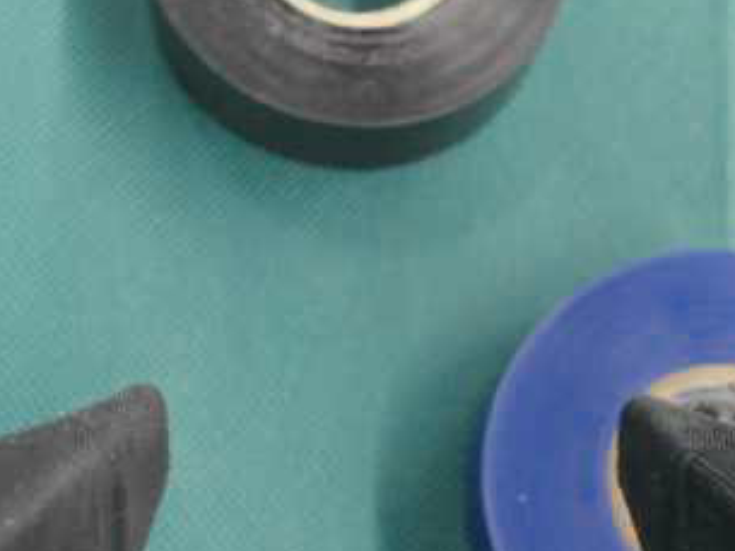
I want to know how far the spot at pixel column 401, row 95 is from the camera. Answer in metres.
0.243

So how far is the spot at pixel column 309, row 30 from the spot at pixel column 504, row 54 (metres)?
0.032

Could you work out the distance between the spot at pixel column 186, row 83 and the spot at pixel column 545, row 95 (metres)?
0.062

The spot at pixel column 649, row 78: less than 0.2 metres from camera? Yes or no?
No

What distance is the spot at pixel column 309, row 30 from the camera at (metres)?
0.245

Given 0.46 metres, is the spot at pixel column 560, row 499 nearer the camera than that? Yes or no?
Yes

